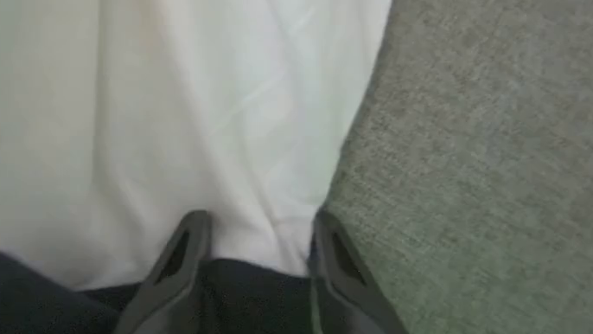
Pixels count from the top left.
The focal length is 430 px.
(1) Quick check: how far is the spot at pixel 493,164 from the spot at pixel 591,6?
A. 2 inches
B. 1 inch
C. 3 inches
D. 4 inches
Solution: A
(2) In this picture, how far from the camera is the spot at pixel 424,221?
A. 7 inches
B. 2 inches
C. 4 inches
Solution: C
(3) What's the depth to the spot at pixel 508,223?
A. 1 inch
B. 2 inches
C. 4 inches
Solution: C
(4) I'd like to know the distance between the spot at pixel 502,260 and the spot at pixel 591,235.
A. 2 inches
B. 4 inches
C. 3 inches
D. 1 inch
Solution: D
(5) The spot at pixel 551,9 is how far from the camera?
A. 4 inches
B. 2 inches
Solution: A
